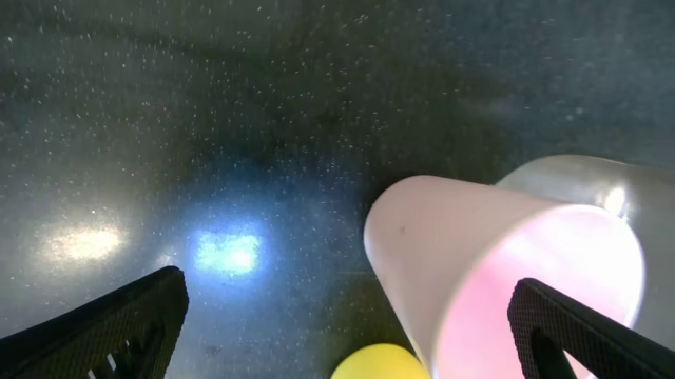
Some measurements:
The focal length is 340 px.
what is distance of the surface at (300, 188) to the camera
Options: 6.3 inches | 9.7 inches
6.3 inches
I need to know which is nearer the camera, the surface at (455, 92) or the surface at (20, 47).
Options: the surface at (20, 47) | the surface at (455, 92)
the surface at (20, 47)
What's the spatial distance between the surface at (289, 360) and the surface at (421, 132)?
Options: 5.4 inches | 3.2 inches | 1.9 inches | 9.0 inches
5.4 inches
is the surface at (620, 356) behind the surface at (421, 132) depth-wise
Options: Yes | No
No
